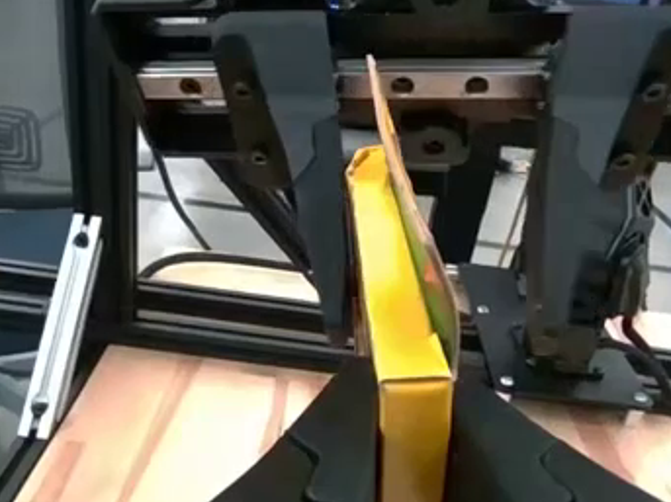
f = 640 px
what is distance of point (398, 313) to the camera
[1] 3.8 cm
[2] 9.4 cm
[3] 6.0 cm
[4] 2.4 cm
2
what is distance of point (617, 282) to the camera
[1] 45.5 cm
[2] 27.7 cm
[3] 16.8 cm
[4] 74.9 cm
1
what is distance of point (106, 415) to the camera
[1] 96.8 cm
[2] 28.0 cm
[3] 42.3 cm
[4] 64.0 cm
3
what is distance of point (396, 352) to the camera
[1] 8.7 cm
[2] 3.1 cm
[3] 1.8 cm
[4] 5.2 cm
1
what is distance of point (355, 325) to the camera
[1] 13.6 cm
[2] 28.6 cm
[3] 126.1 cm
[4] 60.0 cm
1
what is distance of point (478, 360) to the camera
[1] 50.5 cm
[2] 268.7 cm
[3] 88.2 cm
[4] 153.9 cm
1
